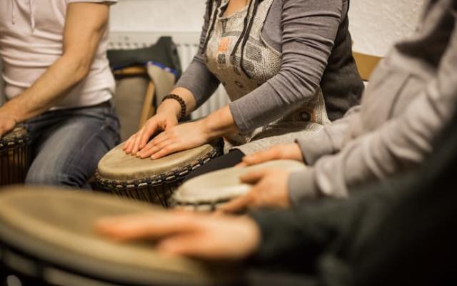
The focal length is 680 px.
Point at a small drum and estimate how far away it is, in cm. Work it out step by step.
Location: (221, 186)
Endpoints: (170, 203), (301, 163)
Apparent span = √((301 - 170)² + (203 - 163)²) = 137 px
True span ≈ 28.0 cm
Depth = focal length × true span / apparent span = 680 × 28.0 / 137 = 139.0 cm
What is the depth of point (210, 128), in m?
1.794
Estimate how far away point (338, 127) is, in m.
1.516
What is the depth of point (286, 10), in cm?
175.8
